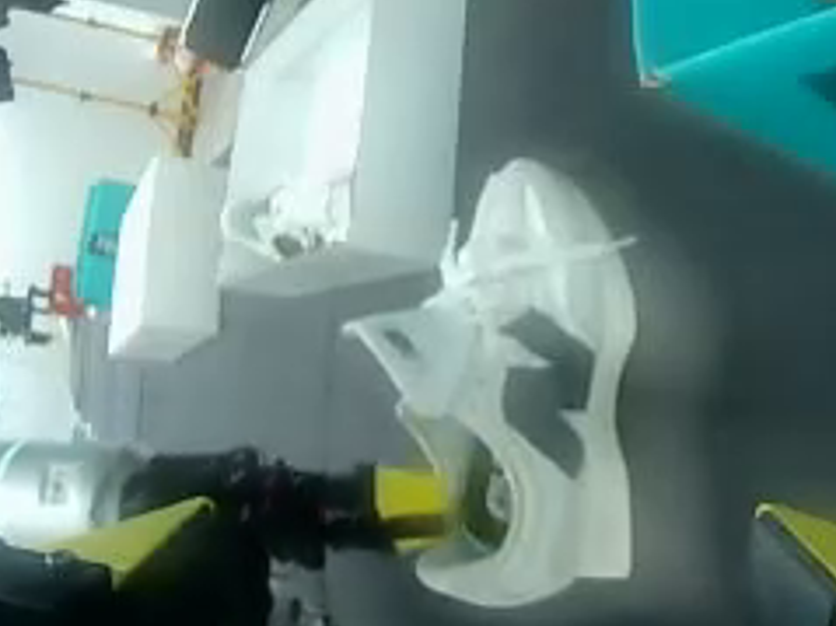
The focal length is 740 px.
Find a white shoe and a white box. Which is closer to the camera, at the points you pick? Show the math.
White shoe: at (505, 365), depth ~ 42.8 cm
White box: at (320, 85), depth ~ 88.7 cm
Depths: 42.8 < 88.7
Answer: white shoe
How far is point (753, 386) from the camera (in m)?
0.374
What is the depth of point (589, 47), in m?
0.526
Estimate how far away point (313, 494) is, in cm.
38.7
